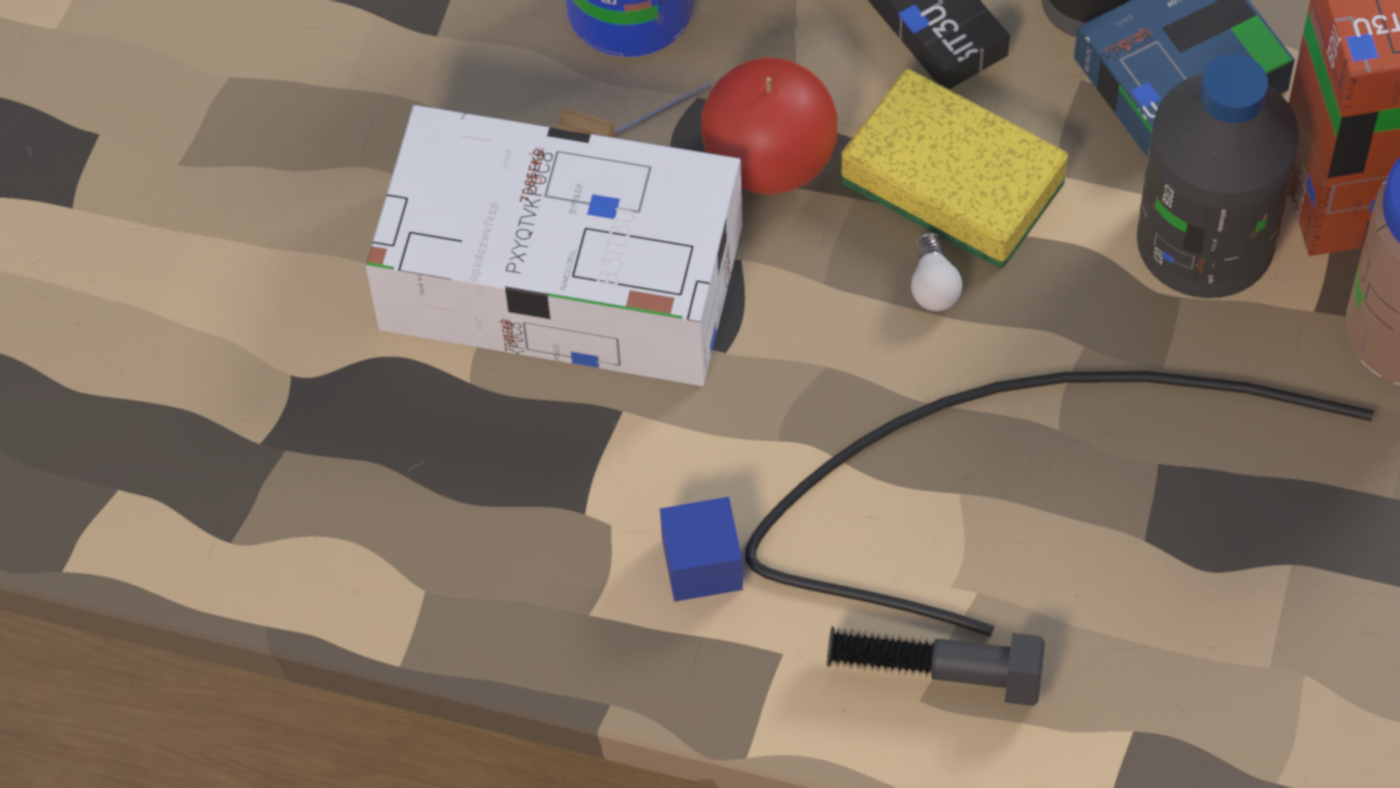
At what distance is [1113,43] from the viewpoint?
6.019ft

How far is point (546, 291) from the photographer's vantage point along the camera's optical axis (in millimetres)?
1733

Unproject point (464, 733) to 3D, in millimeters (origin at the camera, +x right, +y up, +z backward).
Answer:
(-161, -231, -2478)

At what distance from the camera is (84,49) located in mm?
1885

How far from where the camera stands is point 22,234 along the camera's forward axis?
1831mm

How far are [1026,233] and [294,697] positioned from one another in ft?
2.831

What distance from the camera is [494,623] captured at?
171.9 centimetres

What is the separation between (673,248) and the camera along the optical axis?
1742mm

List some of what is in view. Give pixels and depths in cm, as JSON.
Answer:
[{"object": "box", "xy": [556, 244], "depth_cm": 174.5}]

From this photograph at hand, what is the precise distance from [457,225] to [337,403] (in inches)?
4.27

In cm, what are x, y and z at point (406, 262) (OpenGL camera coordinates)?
(-14.1, 6.3, -174.2)

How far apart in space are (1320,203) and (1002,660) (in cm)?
28.3

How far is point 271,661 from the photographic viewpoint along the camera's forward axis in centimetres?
172.2

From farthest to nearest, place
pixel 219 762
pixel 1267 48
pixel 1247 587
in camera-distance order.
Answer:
pixel 219 762, pixel 1267 48, pixel 1247 587

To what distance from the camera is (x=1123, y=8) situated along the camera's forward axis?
72.63 inches

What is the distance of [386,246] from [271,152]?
0.441 feet

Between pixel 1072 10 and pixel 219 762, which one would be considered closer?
pixel 1072 10

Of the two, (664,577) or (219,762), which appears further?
(219,762)
